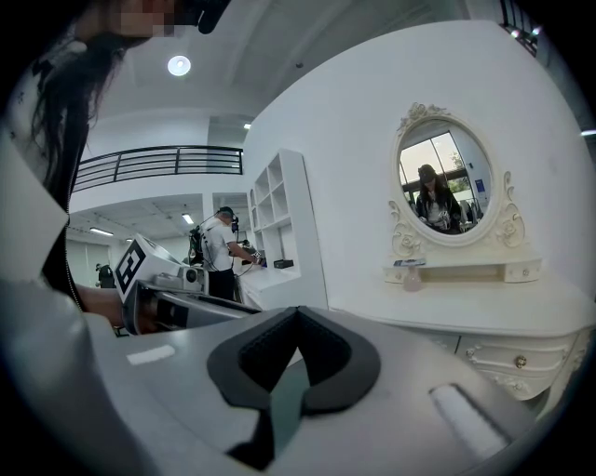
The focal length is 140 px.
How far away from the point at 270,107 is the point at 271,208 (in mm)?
1741

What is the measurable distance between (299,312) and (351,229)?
3.033 ft

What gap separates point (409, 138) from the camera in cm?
52.7

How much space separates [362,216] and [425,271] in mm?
486

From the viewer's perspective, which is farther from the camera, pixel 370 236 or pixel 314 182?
pixel 314 182

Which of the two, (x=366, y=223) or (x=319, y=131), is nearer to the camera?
(x=366, y=223)

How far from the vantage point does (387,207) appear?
69.2 cm

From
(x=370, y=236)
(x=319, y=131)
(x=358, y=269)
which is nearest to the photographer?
(x=370, y=236)

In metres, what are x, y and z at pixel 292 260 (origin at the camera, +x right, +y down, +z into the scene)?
(-0.067, 0.285, 1.559)

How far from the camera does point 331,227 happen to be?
1.112 metres

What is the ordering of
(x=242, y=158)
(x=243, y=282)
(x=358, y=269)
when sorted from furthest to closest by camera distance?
(x=242, y=158) > (x=243, y=282) > (x=358, y=269)

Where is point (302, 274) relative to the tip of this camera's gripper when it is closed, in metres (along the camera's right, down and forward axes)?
(0.034, 0.269, 1.017)

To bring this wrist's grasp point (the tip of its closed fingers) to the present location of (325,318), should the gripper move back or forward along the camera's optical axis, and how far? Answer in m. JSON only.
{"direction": "back", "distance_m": 0.020}

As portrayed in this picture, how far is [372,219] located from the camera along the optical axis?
788 mm

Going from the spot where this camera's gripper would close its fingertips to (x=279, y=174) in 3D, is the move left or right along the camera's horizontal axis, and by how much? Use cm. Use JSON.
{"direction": "left", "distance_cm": 18.4}

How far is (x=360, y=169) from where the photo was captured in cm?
80.1

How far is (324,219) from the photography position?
1163mm

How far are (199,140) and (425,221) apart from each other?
468.4cm

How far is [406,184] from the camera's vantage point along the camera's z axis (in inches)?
23.85

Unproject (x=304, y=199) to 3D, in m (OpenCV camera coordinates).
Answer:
(0.046, -0.320, 1.218)

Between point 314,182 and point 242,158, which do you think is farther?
point 242,158

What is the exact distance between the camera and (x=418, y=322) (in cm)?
28.8

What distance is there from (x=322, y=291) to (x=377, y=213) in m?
0.836

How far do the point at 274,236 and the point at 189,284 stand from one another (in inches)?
62.43

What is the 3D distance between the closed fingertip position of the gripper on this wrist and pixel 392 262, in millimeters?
710

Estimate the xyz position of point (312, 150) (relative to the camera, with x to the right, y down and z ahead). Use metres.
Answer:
(0.123, -0.775, 1.155)

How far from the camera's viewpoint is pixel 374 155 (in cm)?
69.9
